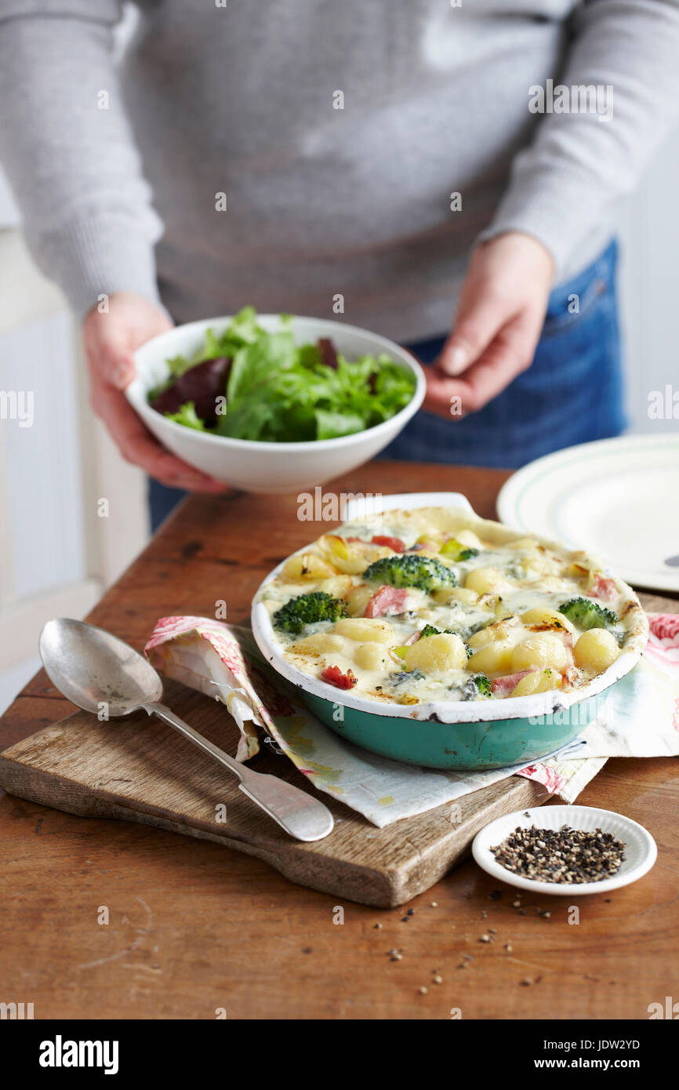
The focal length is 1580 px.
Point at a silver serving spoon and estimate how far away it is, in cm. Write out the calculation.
Pixel: (139, 689)
Opposite edges: (44, 630), (327, 833)
Apparent size = sqrt((327 - 44)**2 + (833 - 630)**2) = 348 px
Physical size ~ 22.3 cm
Distance from the camera = focal length * physical size / apparent size = 1580 * 22.3 / 348 = 101.2 cm
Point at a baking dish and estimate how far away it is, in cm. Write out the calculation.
Pixel: (448, 718)
Opposite edges: (255, 637), (582, 728)
Apparent size = sqrt((582 - 255)**2 + (728 - 637)**2) = 339 px
Physical size ~ 19.7 cm
Distance from the camera = focal length * physical size / apparent size = 1580 * 19.7 / 339 = 91.8 cm
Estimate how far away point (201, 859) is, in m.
0.90
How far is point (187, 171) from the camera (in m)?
1.51
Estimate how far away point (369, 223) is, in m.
1.50
